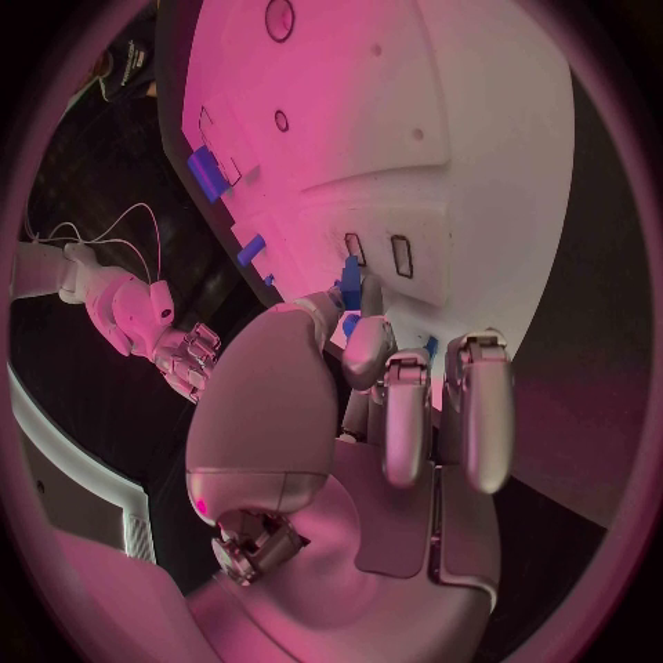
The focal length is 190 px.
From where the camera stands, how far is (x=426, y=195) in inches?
3.00

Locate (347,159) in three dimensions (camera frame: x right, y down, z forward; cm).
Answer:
(0.6, -7.4, 8.4)

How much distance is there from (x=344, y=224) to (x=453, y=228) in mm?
69

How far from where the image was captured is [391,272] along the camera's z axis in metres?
0.118

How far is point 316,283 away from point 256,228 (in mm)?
96

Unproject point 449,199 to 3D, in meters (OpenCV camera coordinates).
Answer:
(0.053, -0.050, 0.070)

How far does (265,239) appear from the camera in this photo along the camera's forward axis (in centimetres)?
20.7

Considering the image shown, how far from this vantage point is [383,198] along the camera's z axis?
0.092 meters

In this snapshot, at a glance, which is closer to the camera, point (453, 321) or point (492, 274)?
point (492, 274)

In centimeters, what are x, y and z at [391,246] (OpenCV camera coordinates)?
(3.3, -4.1, 10.5)

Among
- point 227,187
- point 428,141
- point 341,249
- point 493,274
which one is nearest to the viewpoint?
point 428,141

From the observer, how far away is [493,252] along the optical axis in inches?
2.70

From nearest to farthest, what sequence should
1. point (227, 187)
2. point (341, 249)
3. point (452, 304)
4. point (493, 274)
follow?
1. point (493, 274)
2. point (452, 304)
3. point (341, 249)
4. point (227, 187)

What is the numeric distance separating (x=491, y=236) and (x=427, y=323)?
0.248ft

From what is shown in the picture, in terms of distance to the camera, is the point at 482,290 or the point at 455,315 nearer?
the point at 482,290

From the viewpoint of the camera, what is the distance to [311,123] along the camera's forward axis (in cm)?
8.0

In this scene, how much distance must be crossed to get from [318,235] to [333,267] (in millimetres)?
27

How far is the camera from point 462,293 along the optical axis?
9.7 centimetres

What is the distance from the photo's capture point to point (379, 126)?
63 millimetres

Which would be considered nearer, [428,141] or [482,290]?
[428,141]

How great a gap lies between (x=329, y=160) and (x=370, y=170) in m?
0.028

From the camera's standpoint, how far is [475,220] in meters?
0.067

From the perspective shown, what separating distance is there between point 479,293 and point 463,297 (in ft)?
0.037
